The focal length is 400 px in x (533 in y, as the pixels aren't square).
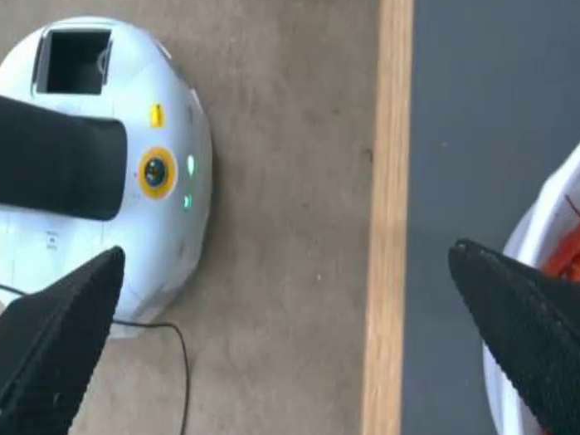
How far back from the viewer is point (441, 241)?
280 millimetres

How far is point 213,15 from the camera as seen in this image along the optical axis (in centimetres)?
115.6

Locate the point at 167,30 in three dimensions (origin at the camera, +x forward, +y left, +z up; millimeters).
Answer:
(1172, 370, 422)

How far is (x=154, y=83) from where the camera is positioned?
35.01 inches

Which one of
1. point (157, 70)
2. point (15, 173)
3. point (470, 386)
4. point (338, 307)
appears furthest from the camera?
point (338, 307)

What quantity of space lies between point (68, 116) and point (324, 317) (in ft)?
2.369

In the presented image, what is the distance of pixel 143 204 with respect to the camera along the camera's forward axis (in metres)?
0.859

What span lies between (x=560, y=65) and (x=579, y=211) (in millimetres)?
72

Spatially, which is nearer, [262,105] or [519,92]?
[519,92]

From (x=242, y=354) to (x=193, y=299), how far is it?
0.596 ft

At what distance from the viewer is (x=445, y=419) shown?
273mm

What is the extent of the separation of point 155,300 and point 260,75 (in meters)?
0.549

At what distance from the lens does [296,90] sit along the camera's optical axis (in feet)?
3.683

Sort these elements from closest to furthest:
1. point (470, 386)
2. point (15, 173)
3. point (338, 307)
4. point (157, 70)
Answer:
point (470, 386)
point (15, 173)
point (157, 70)
point (338, 307)

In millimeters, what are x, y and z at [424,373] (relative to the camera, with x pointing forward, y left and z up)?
(277, -89, -78)

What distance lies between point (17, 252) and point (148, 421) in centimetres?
50.7

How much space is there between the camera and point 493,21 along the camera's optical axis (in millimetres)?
283

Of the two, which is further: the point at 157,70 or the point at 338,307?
the point at 338,307

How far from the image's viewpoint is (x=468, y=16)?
0.936ft

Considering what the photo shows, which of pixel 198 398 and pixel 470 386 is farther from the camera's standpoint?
pixel 198 398

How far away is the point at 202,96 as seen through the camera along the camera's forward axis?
45.42 inches

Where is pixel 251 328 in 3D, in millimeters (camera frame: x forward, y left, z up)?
(1110, 110, -230)

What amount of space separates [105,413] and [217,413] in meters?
0.347
